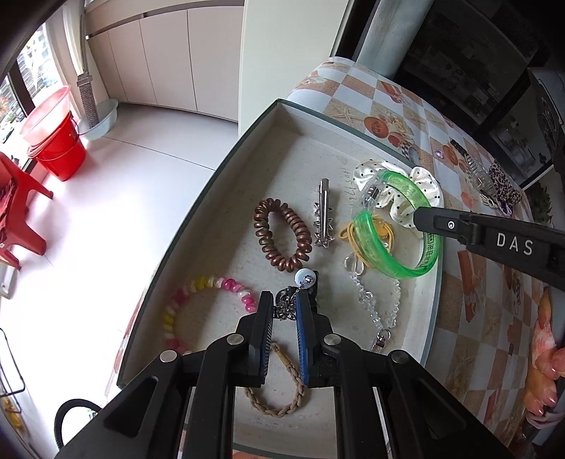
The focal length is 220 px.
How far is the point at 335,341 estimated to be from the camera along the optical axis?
0.245 ft

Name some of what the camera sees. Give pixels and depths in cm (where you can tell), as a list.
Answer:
- crystal chain (371,302)
- brown spiral tie (281,240)
- pink-yellow bead bracelet (208,307)
- shallow grey tray (226,166): 16.2 cm
- silver clip (323,215): 18.3 cm
- braided cord (279,406)

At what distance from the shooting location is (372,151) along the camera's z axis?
0.214m

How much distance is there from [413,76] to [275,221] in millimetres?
924

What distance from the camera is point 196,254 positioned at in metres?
0.160

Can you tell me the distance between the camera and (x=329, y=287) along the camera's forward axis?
17.1 centimetres

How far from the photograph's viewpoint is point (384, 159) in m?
0.215

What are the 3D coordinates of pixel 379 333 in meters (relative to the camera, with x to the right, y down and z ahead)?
(0.081, 0.080, 0.164)

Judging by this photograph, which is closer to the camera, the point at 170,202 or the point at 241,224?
the point at 241,224

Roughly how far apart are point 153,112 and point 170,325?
133.8 centimetres

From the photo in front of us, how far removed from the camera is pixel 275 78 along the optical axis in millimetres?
514

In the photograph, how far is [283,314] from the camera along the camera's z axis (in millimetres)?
133

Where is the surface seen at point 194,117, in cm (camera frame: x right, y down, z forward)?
(-47.7, -65.2, 94.4)

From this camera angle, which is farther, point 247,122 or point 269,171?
point 247,122

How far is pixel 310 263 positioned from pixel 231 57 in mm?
826

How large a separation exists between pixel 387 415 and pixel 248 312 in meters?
0.121

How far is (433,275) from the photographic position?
16.8 cm

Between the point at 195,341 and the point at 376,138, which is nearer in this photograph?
the point at 195,341
